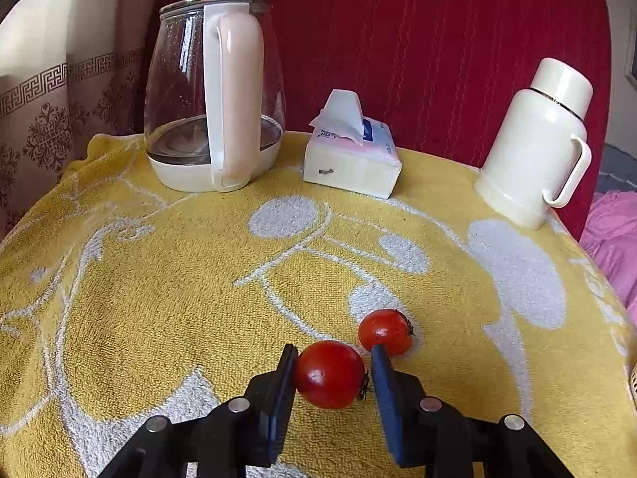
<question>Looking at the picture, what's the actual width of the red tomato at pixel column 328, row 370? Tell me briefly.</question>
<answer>About 2.9 cm across.</answer>
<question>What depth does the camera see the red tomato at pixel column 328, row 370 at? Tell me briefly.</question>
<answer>Roughly 10.3 cm.</answer>
